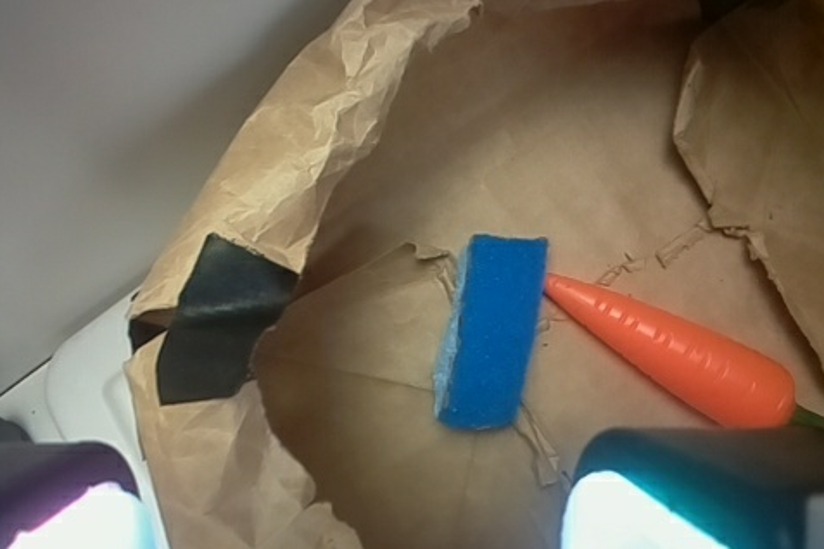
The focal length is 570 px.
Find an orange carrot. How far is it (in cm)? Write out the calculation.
Pixel: (669, 353)
Edges: (652, 382), (683, 318)
Size in pixels = sqrt((683 - 652)^2 + (382 - 318)^2) = 71 px
Physical size ≈ 2.5 cm
Depth = focal length * physical size / size in pixels = 570 * 2.5 / 71 = 20.1 cm
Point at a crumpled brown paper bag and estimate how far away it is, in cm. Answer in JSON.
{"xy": [334, 119], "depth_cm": 13.4}
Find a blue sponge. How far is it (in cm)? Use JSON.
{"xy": [491, 328], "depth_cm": 19.8}
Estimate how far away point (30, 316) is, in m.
0.227
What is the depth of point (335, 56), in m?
0.137
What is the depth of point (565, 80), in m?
0.221
